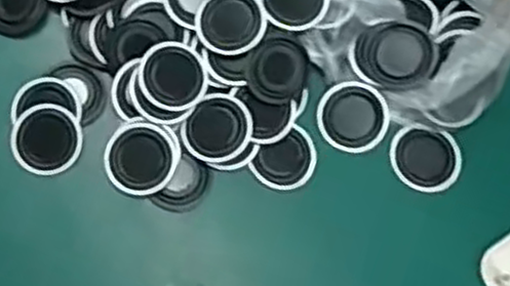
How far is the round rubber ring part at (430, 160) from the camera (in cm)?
43.8
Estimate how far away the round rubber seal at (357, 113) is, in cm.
43.9
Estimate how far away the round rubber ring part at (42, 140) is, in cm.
43.3
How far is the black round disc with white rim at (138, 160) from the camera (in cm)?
42.7
